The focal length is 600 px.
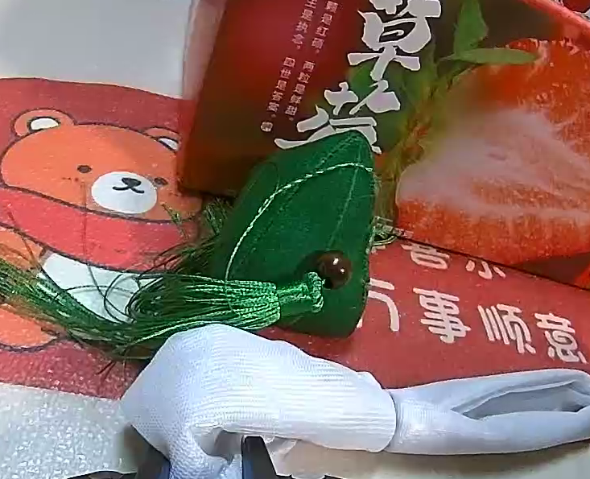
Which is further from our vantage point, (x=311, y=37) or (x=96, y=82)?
(x=96, y=82)

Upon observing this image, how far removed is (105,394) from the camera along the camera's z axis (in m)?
0.163

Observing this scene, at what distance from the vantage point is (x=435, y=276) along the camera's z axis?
258 millimetres

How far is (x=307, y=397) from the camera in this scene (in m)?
0.147

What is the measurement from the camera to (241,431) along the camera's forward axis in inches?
5.38

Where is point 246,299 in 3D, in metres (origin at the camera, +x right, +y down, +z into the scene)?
(-0.014, 0.018, 0.175)

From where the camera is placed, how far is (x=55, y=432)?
0.148 meters

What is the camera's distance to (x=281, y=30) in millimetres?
193

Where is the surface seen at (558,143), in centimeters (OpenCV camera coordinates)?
(11.1, -4.2, 23.3)

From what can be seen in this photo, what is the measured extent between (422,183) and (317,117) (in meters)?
0.055

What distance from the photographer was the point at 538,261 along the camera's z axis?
281mm

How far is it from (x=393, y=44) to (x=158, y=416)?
14.3cm

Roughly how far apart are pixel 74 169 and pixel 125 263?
0.054 m

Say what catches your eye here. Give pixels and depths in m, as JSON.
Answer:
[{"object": "red bear panel", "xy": [54, 216], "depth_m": 0.206}, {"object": "white cloth", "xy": [279, 394], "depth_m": 0.144}, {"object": "tassel", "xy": [238, 303], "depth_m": 0.175}, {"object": "red strawberry box", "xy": [497, 120], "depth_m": 0.224}]

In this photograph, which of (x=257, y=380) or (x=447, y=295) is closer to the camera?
(x=257, y=380)

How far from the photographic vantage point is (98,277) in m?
0.193

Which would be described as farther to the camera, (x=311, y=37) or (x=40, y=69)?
(x=40, y=69)

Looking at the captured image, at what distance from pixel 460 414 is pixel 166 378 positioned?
0.100m
